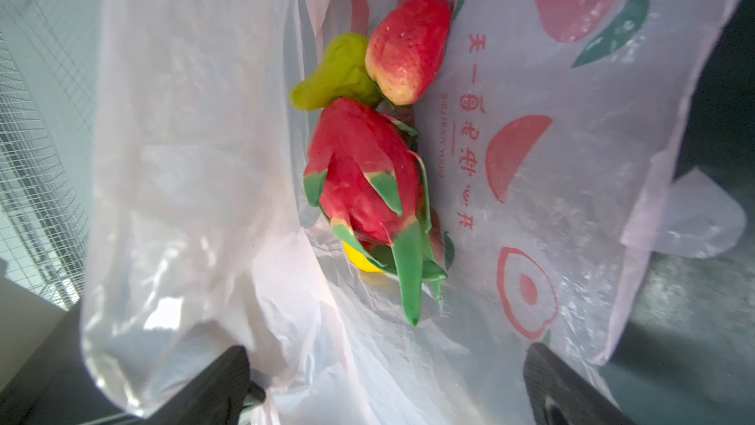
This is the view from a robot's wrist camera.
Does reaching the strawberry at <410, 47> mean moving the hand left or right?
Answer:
right
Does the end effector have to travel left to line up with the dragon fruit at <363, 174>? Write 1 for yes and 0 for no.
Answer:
1
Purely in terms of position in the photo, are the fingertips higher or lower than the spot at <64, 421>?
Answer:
higher
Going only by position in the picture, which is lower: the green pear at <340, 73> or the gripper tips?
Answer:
the gripper tips
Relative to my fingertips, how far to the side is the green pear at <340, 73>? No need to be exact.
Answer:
left: 3 centimeters
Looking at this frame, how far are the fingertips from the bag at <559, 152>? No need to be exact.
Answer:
15 centimeters
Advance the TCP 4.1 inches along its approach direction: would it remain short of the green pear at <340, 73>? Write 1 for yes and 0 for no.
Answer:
1
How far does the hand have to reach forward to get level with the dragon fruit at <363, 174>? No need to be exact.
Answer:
14 centimeters
